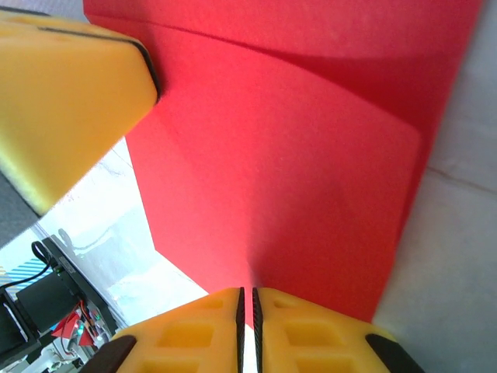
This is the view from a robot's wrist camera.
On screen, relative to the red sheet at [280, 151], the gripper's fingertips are lower.
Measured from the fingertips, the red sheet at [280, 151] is 5.4 cm away.
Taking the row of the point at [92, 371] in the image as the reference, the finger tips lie above it.
